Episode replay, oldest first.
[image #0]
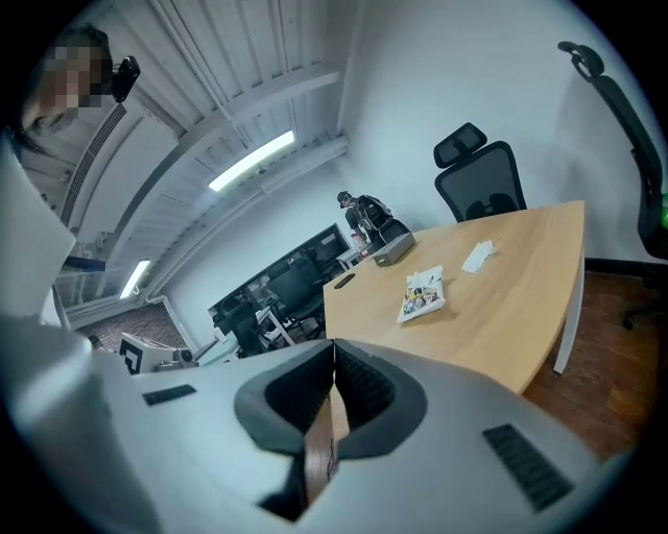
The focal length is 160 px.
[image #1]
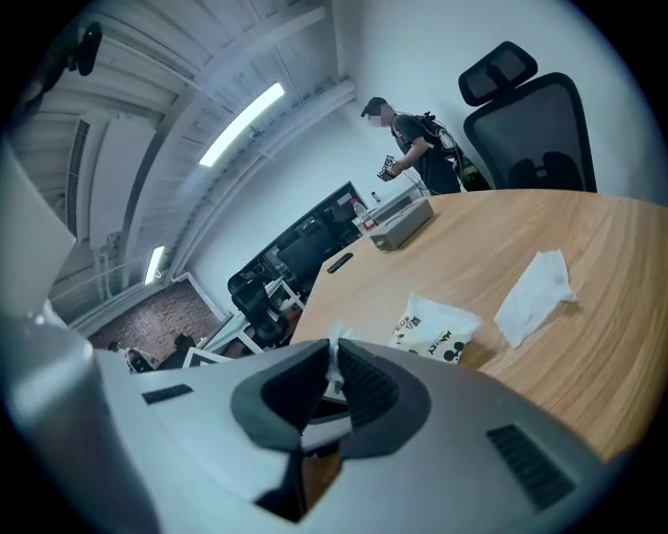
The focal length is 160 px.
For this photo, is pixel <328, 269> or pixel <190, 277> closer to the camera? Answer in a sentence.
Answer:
For pixel <328, 269> versus pixel <190, 277>, closer to the camera is pixel <328, 269>.
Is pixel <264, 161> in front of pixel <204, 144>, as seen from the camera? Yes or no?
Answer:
No
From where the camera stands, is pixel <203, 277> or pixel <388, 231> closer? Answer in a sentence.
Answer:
Comparing pixel <203, 277> with pixel <388, 231>, the nearer to the camera is pixel <388, 231>.
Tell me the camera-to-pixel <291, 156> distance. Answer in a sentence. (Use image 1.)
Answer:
The camera is separated from pixel <291, 156> by 2.44 m.
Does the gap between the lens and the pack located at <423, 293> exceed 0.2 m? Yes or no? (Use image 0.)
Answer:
Yes
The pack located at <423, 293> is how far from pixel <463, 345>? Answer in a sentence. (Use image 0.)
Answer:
The estimated distance from the pack located at <423, 293> to pixel <463, 345> is 0.15 m.
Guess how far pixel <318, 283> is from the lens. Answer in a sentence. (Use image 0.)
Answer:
The camera is separated from pixel <318, 283> by 2.30 m.
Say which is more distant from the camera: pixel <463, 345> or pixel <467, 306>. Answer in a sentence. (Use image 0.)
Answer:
When pixel <463, 345> and pixel <467, 306> are compared by camera distance, the farther is pixel <467, 306>.
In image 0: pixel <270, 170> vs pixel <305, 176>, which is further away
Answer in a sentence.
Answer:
Of pixel <270, 170> and pixel <305, 176>, the more distant from the viewpoint is pixel <305, 176>.
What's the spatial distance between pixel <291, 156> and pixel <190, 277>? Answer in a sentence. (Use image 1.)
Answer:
Taking depth into account, pixel <291, 156> and pixel <190, 277> are 3.95 m apart.
